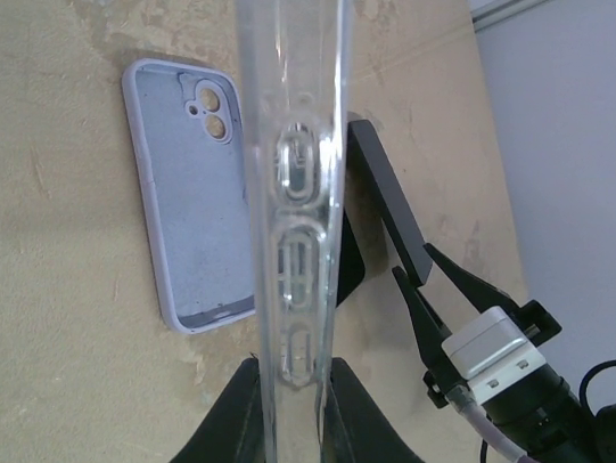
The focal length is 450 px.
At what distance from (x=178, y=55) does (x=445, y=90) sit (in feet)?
1.372

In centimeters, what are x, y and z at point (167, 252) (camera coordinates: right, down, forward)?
(-7.6, 1.1, 23.8)

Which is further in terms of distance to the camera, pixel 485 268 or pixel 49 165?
pixel 485 268

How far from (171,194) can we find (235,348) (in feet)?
0.323

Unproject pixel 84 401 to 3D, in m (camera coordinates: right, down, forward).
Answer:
(-0.101, 0.077, 0.197)

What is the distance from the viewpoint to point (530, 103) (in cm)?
74.5

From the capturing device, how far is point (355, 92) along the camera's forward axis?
1.362 feet

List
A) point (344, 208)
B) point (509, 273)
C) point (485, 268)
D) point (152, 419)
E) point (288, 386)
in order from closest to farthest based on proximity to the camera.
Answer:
point (288, 386) → point (152, 419) → point (344, 208) → point (485, 268) → point (509, 273)

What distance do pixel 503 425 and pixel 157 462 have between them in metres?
0.216

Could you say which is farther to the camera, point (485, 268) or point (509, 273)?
point (509, 273)

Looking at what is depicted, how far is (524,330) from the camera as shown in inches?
11.73

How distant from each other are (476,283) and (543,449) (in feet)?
0.362

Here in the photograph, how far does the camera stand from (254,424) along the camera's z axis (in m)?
0.068

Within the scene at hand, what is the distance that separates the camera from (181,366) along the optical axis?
23.7 cm

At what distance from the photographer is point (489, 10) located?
75.0 cm

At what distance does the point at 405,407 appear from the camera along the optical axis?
39.9 cm

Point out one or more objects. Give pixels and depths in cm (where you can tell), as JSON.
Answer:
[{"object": "phone", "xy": [384, 189], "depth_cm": 38.4}, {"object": "case", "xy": [293, 155]}]

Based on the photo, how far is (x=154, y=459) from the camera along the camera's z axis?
0.218 meters
